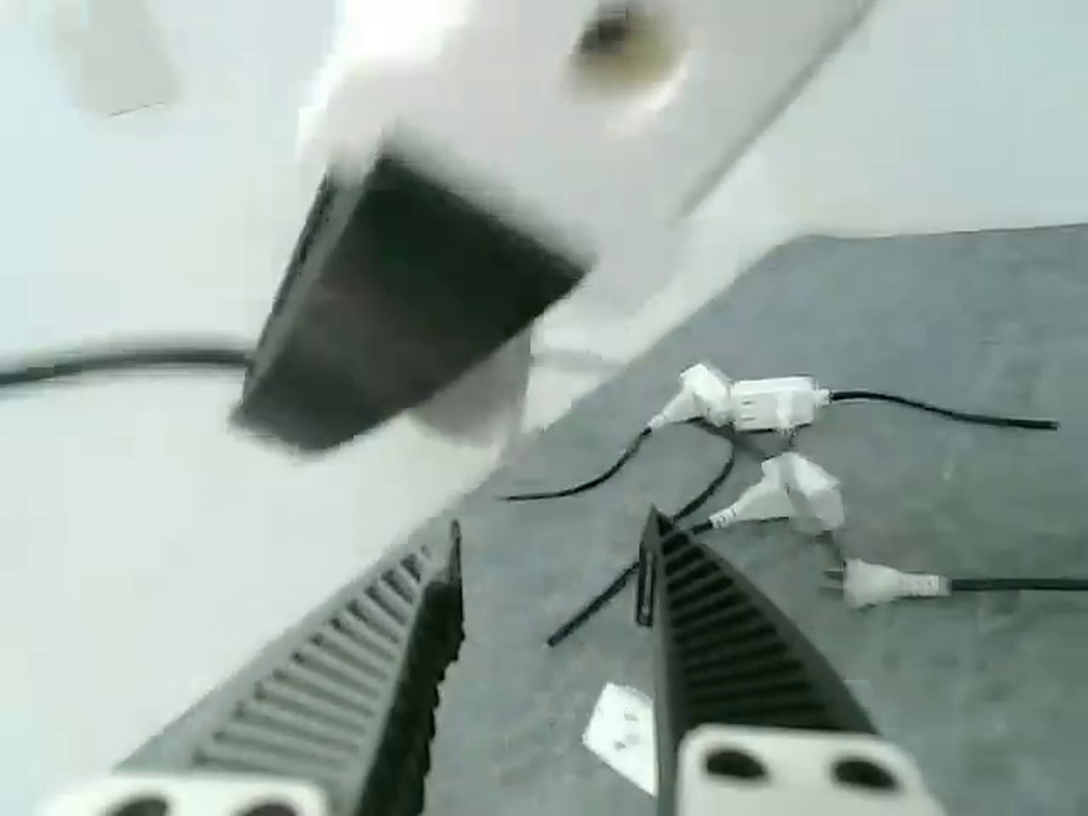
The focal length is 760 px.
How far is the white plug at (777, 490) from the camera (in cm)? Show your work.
Real span ~ 3.4 cm
Edge pixels: (776, 518), (779, 457)
Span in the image = sqrt((779 - 776)**2 + (518 - 457)**2) = 61 px
Distance from the camera = focal length * real span / span in the image = 760 * 3.4 / 61 = 42.4 cm
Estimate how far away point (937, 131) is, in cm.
67.6
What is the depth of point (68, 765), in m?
0.455
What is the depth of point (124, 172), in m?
0.444
